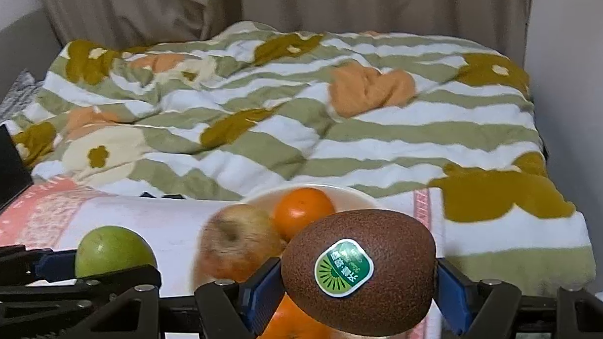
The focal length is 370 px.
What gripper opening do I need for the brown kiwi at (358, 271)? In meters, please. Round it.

It measures about 0.05 meters.

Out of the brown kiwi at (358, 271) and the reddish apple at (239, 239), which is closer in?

The brown kiwi is nearer the lens.

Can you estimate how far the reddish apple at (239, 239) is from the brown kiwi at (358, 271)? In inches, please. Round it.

I'd say 8 inches.

